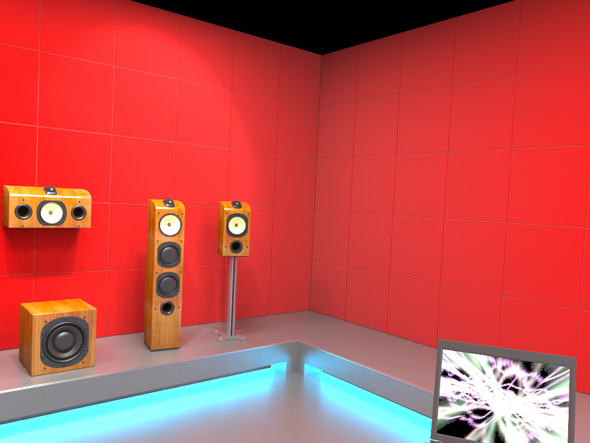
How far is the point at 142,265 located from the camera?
3957 millimetres

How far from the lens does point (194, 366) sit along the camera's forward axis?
3405 mm

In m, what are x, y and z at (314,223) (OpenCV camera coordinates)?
(0.19, 0.02, 5.03)

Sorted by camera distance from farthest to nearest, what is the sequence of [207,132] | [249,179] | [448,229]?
[249,179], [207,132], [448,229]

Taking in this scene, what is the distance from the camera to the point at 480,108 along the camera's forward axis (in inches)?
143

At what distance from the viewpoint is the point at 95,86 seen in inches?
144

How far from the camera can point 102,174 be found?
12.2 ft

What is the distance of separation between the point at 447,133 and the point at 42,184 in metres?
2.92

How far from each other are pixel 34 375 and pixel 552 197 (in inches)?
131

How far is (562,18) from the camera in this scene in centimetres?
321

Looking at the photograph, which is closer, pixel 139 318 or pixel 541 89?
pixel 541 89

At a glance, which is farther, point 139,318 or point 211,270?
point 211,270

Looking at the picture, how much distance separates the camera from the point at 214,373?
350 cm

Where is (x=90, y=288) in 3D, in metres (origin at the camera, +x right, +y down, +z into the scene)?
(-1.49, 0.48, 3.72)

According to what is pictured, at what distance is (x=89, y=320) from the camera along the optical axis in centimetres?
313

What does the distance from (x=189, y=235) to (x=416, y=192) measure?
73.6 inches

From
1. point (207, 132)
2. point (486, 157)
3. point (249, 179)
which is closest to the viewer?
point (486, 157)

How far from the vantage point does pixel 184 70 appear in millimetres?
4074

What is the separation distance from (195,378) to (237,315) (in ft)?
3.78

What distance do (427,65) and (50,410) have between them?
350 centimetres

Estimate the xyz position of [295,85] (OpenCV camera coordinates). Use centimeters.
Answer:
(1, -128, 479)

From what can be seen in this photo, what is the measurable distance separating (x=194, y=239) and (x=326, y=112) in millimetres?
1778

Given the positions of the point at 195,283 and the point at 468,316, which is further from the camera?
the point at 195,283
